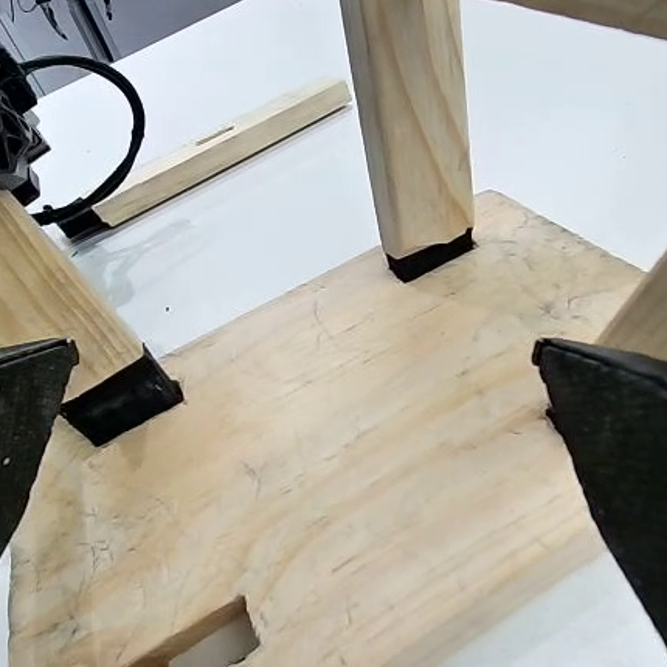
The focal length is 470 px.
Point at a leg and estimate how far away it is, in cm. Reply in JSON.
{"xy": [402, 30], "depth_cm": 15.0}
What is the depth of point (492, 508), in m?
0.129
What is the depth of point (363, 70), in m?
0.158
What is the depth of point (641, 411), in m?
0.067
